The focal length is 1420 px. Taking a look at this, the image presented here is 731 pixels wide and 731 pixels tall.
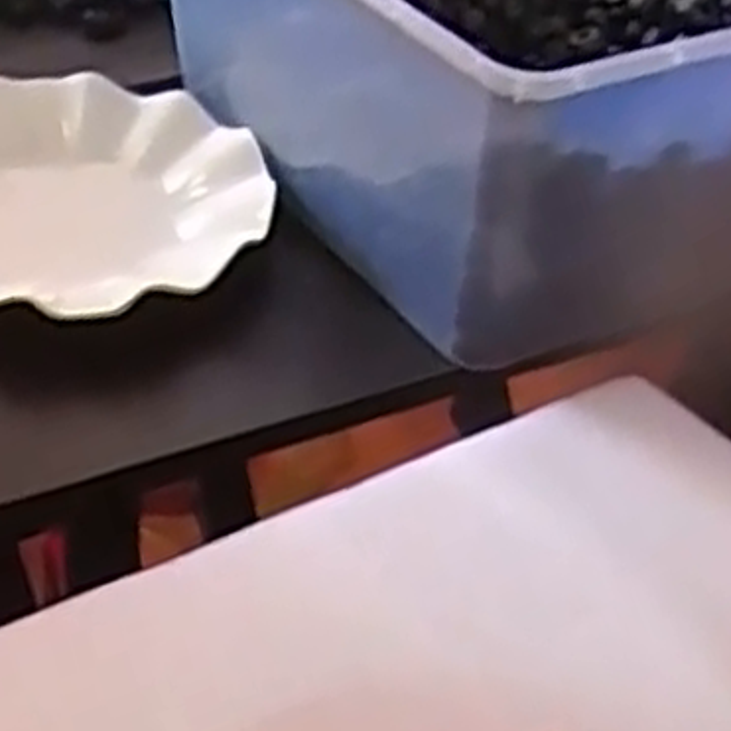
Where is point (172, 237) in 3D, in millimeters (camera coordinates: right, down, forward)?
(-86, -57, 625)

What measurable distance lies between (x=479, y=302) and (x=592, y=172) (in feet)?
0.248

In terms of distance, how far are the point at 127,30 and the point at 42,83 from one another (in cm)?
8.9

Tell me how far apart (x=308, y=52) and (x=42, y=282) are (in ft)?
0.524

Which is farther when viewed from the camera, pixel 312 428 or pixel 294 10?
pixel 294 10

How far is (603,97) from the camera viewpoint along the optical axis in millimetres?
507

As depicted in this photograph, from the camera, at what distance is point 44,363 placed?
0.565 meters

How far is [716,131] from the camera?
21.69 inches

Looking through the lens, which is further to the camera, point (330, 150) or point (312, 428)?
point (330, 150)

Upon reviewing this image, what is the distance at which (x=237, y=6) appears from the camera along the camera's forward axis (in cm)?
68.0

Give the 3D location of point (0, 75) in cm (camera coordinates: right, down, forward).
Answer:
(-17.8, -14.2, 68.8)

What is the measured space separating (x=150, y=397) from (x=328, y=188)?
0.132 meters

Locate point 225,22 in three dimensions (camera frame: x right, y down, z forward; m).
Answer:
(-0.069, -0.170, 0.702)

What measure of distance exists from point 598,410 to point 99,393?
19.9 cm

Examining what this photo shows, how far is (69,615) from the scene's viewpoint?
0.448 m

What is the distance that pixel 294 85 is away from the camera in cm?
66.8

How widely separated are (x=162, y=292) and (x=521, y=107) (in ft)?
0.536

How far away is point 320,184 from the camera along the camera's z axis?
0.643 metres

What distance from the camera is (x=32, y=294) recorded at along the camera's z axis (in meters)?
0.565

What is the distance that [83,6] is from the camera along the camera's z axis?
2.534 feet
